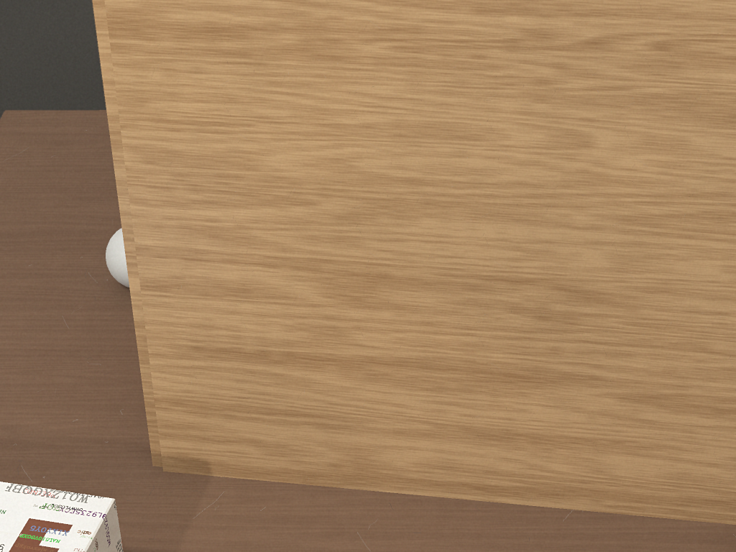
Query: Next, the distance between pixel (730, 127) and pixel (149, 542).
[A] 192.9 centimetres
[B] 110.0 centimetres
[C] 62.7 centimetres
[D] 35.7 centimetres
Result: D
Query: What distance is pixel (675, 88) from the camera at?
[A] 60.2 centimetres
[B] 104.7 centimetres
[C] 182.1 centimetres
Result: A
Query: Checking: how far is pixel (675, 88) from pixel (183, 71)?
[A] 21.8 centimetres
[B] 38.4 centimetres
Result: A
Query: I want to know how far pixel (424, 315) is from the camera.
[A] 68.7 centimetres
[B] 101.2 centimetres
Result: A
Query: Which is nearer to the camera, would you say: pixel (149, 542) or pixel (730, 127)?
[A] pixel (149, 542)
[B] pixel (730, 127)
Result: B
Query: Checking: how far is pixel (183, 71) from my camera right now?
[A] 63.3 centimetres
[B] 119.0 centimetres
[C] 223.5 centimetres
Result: A
